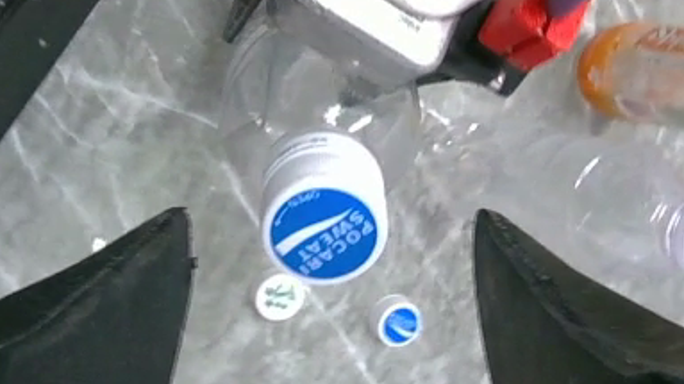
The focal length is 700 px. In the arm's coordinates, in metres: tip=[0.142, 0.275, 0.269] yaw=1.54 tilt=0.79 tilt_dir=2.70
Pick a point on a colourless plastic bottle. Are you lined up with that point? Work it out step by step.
Colourless plastic bottle: pixel (318, 143)
Where the gripper would land, going straight down: (313, 214)
Offset right in the picture ≈ 0.005 m
Offset up in the picture ≈ 0.013 m
Picture right, in the arm's axes = (cos(yaw), sin(yaw)) = (cos(1.54), sin(1.54)) = (0.031, 1.000)
Picture up, in the arm's axes = (-sin(yaw), cos(yaw)) = (-1.000, 0.031)
Move = offset right * picture right + offset up * picture up = 0.005 * (0.031, 1.000) + 0.013 * (-1.000, 0.031) = (-0.013, 0.005) m
Target = tip + move = (0.142, 0.275) + (-0.013, 0.005) = (0.129, 0.280) m
Length of the move = sqrt((-0.013)^2 + 0.005^2) = 0.014 m
Lined up (within 0.02 m)? 0.014 < 0.02, so yes
